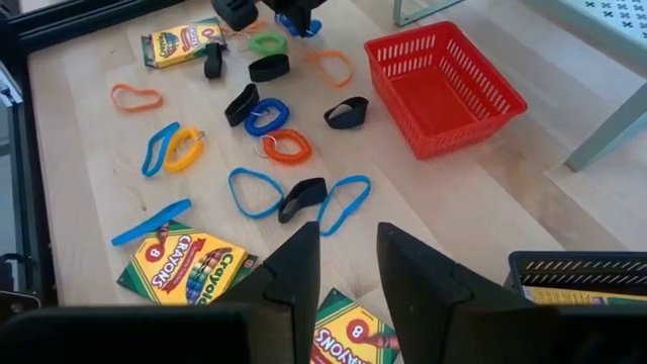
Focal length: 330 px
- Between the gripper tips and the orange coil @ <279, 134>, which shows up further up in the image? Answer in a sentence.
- In the image, the orange coil @ <279, 134> appears further up.
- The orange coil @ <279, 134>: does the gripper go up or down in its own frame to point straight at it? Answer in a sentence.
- For pointing at the orange coil @ <279, 134>, the required vertical shift in the gripper's own frame is down.
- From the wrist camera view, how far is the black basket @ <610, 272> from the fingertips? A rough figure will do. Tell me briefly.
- Estimated at 26 cm.
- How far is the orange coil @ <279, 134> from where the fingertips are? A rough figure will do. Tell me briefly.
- Close to 28 cm.
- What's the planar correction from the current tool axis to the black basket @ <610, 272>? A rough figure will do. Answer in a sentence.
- It's 21 cm to the right and 10 cm down.
